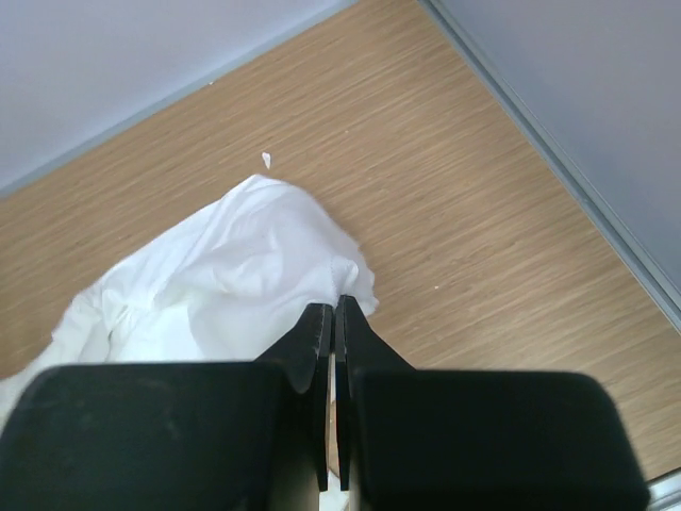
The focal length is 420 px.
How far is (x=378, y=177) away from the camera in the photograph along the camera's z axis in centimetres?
52.6

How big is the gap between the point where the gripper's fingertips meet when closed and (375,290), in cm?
33.1

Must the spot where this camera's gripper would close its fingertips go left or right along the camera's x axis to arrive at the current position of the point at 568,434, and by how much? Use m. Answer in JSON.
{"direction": "right", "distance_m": 0.020}

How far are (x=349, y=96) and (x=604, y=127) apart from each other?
12.44 inches

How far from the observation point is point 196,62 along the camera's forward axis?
65.0cm

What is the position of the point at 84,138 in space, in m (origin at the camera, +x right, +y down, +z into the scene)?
(-0.427, -0.193, 0.685)

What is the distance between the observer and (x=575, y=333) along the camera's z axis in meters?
0.42

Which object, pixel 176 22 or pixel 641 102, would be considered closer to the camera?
pixel 641 102

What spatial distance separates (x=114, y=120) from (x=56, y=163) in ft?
0.39

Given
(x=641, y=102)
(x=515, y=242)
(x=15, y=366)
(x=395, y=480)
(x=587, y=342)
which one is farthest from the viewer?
(x=15, y=366)

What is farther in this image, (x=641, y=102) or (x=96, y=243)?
(x=96, y=243)

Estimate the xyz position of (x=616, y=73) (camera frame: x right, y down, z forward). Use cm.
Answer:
(25.1, -16.5, 37.6)

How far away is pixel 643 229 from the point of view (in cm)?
43.3

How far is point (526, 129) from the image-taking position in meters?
0.51

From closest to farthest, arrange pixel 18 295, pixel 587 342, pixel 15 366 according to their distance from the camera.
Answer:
pixel 587 342 → pixel 15 366 → pixel 18 295

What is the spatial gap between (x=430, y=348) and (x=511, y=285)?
11.0 cm

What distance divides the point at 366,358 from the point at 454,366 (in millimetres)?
375

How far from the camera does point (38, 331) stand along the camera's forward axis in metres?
0.57

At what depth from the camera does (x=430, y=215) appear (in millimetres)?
493

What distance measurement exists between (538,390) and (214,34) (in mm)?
715

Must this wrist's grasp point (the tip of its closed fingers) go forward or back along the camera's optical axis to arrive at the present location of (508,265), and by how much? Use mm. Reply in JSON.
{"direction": "forward", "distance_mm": 304}

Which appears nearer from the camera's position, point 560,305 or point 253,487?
point 253,487

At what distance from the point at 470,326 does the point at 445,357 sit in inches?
1.68

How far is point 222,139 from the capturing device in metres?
0.61

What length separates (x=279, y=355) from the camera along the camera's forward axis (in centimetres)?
8.9

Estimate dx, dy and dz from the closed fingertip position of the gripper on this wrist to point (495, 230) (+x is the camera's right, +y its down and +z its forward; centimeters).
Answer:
(17.5, -4.6, 32.0)

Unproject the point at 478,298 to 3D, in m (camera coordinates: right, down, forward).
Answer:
(0.147, 0.047, 0.449)
